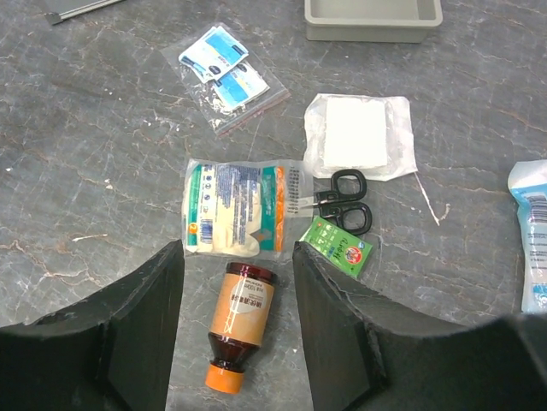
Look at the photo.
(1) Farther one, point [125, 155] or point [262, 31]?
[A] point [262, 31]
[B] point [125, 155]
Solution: A
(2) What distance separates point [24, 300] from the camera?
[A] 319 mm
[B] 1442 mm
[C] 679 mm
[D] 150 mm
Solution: A
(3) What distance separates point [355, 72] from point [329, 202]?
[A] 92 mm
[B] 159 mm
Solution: B
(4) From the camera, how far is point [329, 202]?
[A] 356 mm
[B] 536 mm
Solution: A
